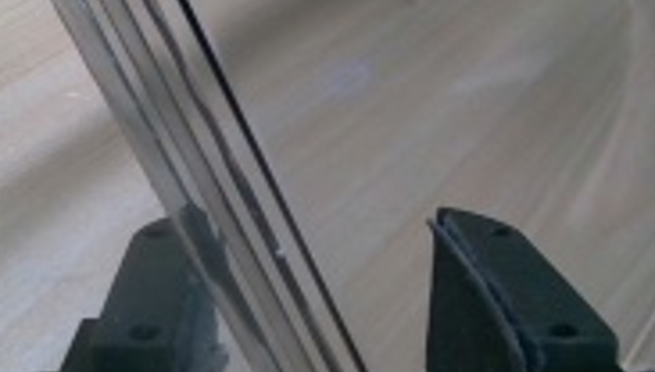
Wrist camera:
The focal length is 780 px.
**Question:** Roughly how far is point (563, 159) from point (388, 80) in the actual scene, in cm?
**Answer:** About 5.1 cm apart.

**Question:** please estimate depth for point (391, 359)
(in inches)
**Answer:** The camera is 6.4 in from point (391, 359).

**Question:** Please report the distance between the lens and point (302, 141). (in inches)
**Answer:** The camera is 7.4 in from point (302, 141).

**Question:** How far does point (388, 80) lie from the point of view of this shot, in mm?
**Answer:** It's roughly 208 mm from the lens.

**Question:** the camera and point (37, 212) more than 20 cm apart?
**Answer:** Nope

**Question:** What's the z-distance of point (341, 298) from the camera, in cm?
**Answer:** Maybe 16.7 cm.

